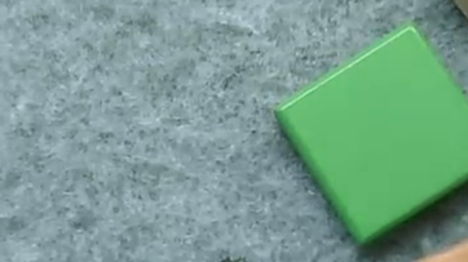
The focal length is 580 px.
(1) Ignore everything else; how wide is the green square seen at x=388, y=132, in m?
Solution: 0.035 metres
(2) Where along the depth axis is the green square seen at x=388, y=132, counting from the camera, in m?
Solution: 0.122 metres
